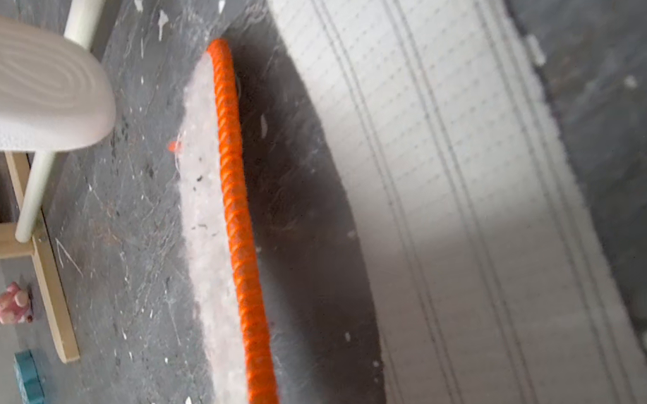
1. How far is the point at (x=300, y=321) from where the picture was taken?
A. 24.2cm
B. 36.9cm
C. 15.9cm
C.
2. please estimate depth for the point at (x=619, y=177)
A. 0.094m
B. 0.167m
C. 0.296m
A.
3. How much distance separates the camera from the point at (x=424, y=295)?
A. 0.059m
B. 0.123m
B.
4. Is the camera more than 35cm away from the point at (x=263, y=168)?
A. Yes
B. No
B.
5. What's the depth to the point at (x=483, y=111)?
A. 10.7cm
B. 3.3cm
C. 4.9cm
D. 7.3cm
A.
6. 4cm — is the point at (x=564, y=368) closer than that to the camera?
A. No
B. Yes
A.
